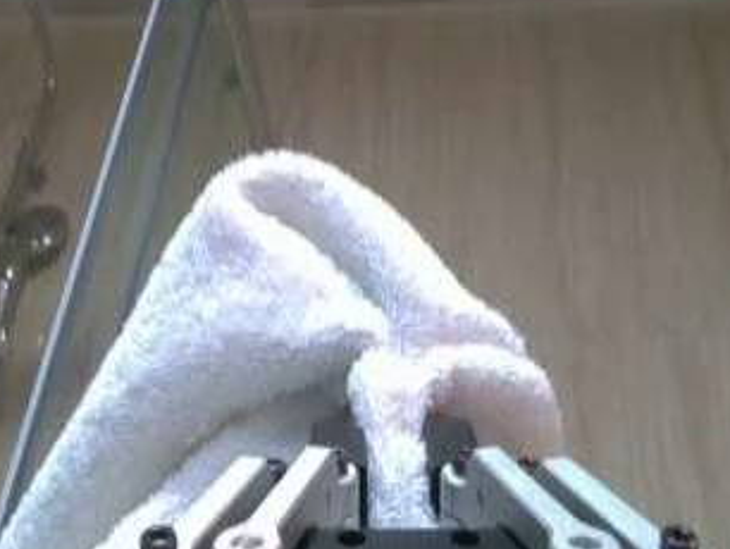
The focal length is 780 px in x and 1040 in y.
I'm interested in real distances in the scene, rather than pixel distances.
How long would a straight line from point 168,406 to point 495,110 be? 1.29 metres
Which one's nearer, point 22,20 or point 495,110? Point 495,110
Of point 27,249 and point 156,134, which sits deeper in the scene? Point 27,249
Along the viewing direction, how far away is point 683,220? 1.32 metres
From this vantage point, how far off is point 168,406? 0.23 metres
